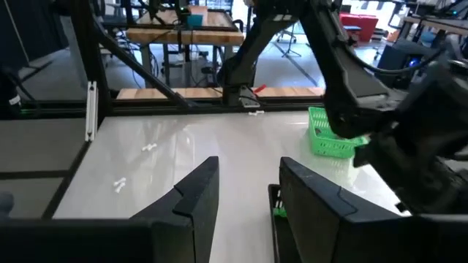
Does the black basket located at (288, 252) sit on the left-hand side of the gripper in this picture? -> Nope.
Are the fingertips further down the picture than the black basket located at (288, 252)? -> Nope.
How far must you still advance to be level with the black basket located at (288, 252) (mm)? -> 179 mm.
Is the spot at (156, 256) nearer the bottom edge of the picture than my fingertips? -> Yep.
